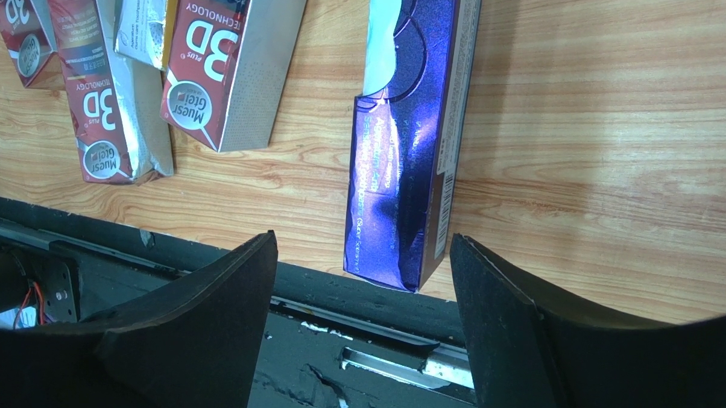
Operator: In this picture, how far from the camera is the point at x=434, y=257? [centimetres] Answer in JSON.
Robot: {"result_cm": 18.8}
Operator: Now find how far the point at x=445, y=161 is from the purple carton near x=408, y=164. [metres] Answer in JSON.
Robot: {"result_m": 0.022}
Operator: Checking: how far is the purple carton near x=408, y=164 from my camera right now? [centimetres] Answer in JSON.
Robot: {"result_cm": 16.1}
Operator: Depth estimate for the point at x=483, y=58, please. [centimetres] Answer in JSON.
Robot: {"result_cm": 18.4}
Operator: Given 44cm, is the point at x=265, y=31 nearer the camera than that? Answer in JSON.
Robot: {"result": true}
